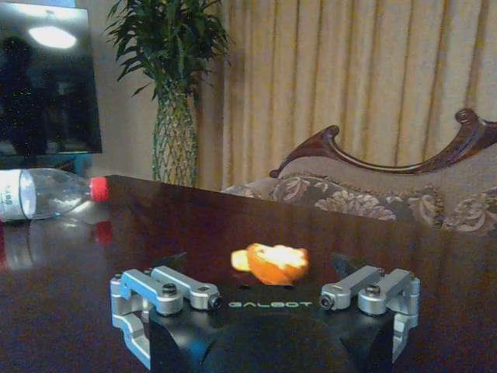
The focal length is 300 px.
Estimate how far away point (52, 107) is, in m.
1.99
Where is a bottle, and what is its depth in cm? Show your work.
Location: (33, 193)
Edges: (51, 168), (54, 216)
Apparent span = sqrt((54 - 51)**2 + (216 - 168)**2) = 48 px
Real span ~ 6.1 cm
Distance = focal length * real span / apparent span = 300 * 6.1 / 48 = 38.1 cm
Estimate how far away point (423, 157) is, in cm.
176.3
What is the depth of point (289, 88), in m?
2.17
